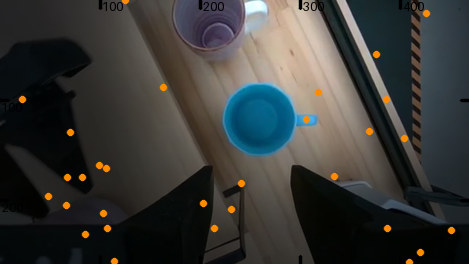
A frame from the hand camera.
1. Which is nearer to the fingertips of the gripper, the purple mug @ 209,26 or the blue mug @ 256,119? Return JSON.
{"value": "blue mug"}
